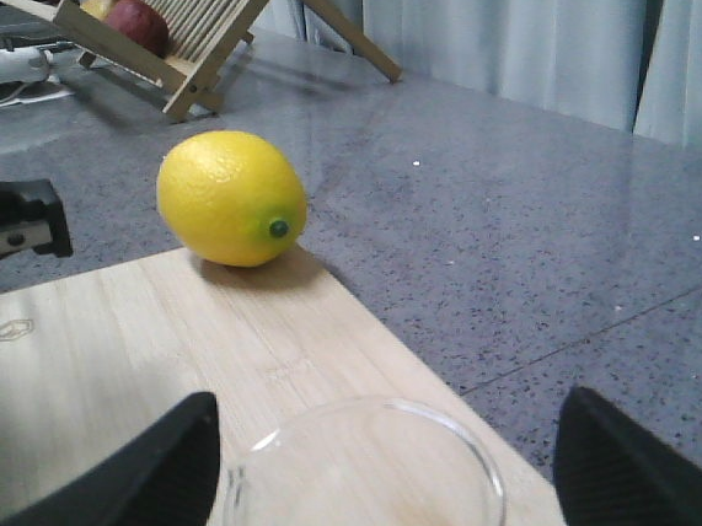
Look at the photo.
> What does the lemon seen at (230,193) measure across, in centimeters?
6.4
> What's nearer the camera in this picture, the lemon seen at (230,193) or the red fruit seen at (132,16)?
lemon
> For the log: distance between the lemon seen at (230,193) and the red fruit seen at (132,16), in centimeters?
54.8
